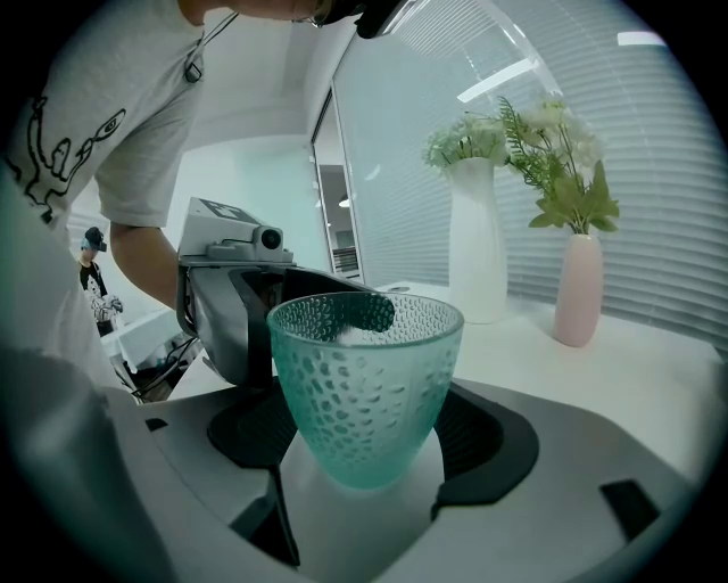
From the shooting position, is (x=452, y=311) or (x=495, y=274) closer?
(x=452, y=311)

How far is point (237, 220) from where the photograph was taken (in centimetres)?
12.2

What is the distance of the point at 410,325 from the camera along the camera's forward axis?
0.093 metres

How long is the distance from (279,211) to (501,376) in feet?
7.019

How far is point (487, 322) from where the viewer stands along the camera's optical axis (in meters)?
0.220

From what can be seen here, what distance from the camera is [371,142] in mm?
737

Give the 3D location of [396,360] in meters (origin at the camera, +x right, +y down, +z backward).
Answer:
(0.008, 0.018, -0.043)

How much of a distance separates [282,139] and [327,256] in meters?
1.593

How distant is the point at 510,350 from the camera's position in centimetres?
15.4

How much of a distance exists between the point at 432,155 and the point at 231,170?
2.316 meters

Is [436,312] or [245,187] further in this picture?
[245,187]

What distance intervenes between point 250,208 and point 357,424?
2169mm

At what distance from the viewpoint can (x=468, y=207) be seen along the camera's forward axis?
0.645ft

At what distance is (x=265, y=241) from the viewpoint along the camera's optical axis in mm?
140

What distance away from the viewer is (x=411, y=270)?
2.413ft

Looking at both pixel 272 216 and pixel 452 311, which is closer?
pixel 452 311

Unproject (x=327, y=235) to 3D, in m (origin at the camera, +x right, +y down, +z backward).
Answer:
(-0.439, -0.661, -1.930)

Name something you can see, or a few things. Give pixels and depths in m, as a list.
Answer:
- cup (364,388): 0.045 m
